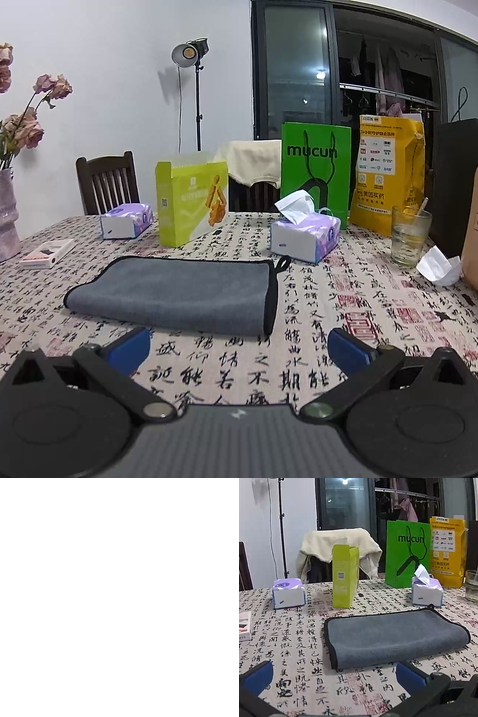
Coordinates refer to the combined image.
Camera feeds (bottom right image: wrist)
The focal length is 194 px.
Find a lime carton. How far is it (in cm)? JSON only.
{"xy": [344, 582], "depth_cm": 53.0}
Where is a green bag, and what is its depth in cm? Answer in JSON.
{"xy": [409, 553], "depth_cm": 68.8}
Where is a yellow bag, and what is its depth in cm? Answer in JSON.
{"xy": [447, 551], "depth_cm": 68.7}
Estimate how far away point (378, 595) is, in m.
0.67
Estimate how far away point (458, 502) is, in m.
2.00
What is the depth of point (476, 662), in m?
0.29
